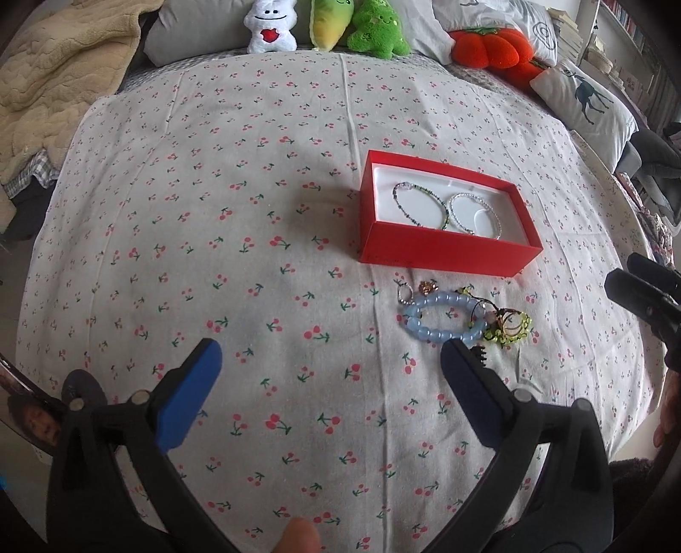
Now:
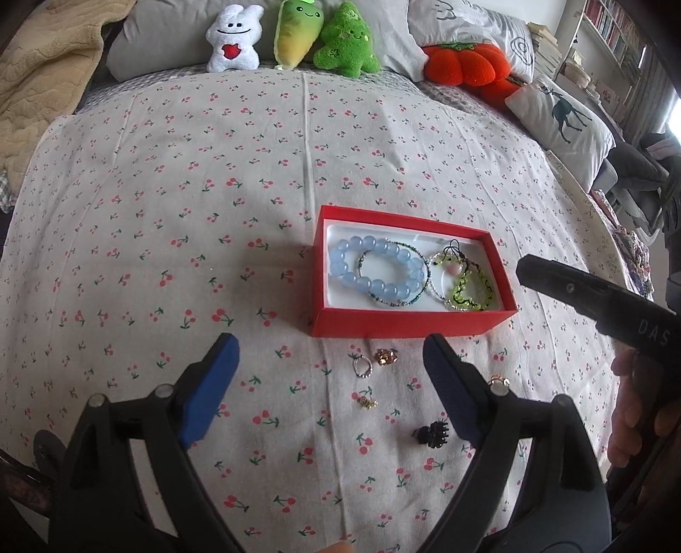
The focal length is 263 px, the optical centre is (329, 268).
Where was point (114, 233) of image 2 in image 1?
[172, 182]
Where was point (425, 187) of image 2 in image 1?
[456, 150]
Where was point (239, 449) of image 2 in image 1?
[288, 364]
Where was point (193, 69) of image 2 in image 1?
[233, 52]
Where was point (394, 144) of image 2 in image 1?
[427, 114]
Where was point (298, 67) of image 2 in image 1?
[333, 50]
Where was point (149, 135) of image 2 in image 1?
[200, 106]
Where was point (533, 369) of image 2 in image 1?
[562, 320]
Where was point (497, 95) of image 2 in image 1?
[522, 77]
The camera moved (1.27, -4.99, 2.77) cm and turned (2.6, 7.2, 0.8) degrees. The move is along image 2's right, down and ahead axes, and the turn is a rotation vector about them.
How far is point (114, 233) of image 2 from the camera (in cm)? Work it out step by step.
Match in image 1: (172, 182)
Lens distortion: too large to triangulate
Depth by eye ≈ 21.0 cm
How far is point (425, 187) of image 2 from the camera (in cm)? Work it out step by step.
Match in image 1: (456, 150)
Lens distortion: too large to triangulate
Depth by eye ≈ 31.1 cm
